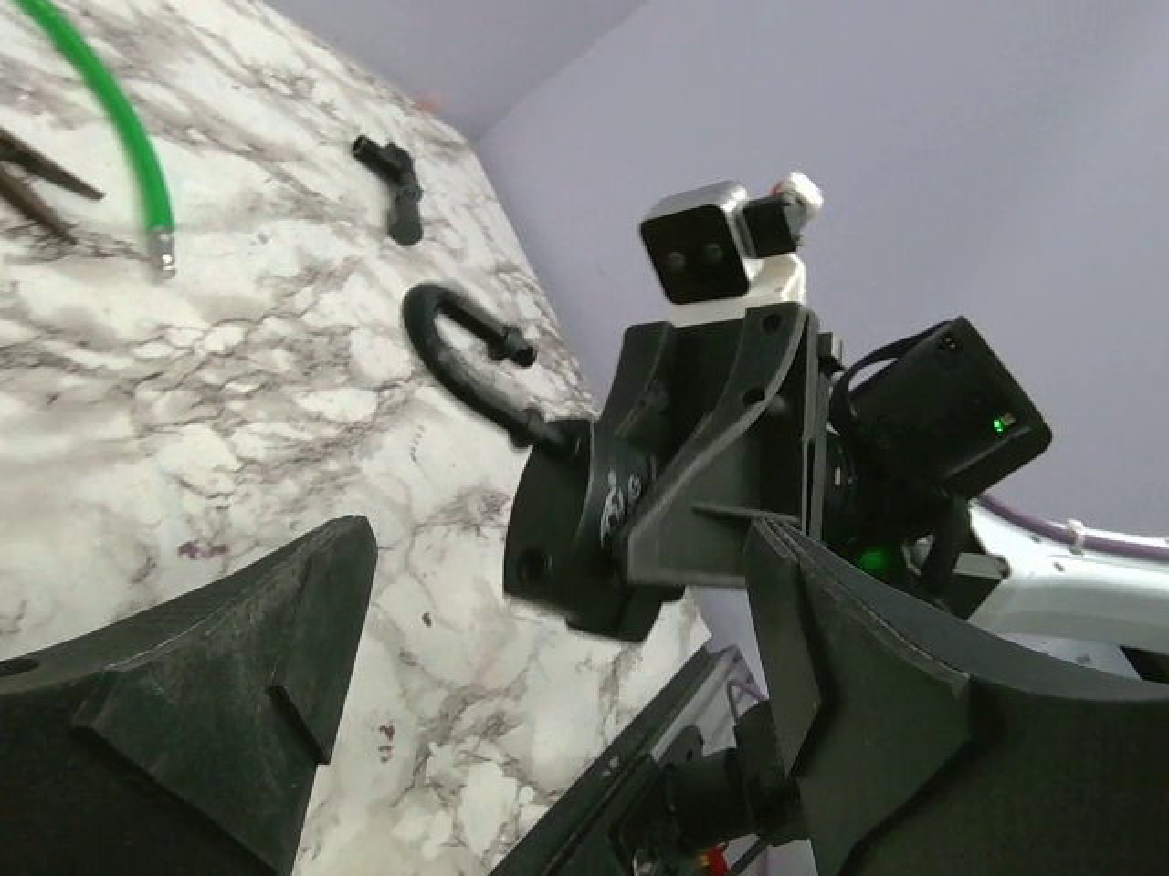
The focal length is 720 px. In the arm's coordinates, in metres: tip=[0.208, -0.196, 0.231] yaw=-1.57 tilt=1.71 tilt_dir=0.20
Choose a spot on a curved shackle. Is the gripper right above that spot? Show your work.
Curved shackle: at (428, 302)
Where the gripper would land: (16, 840)
Gap right in the picture ≈ -0.043 m, after correcting for the viewing angle (in raw pixels, the point is right of the landing spot)
Gap up in the picture ≈ 0.051 m
Picture right, in the arm's axes = (cos(yaw), sin(yaw)) = (cos(-1.57), sin(-1.57)) = (0.001, -1.000)
Picture up, in the arm's axes = (-sin(yaw), cos(yaw)) = (1.000, 0.001)
Move = gap right × picture right + gap up × picture up = -0.043 × (0.001, -1.000) + 0.051 × (1.000, 0.001) = (0.051, 0.043) m
Goal = tip + move = (0.208, -0.196) + (0.051, 0.043) = (0.259, -0.153) m
Length of the move = √(0.051² + 0.043²) = 0.067 m
Lined up (within 0.02 m)? 0.067 ≥ 0.02, so no
